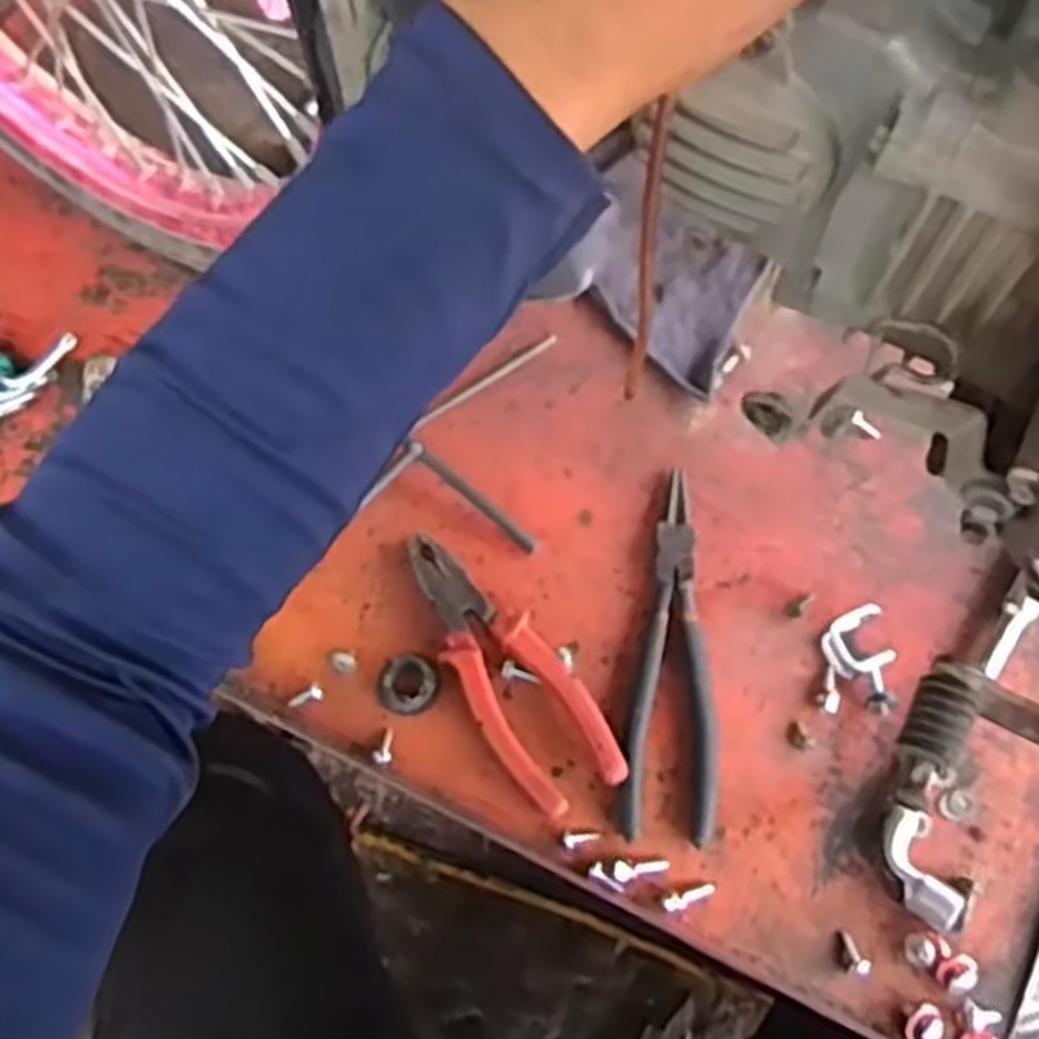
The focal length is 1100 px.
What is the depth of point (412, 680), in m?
0.617
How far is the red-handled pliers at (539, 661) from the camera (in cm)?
61.7
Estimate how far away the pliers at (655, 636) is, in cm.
62.3
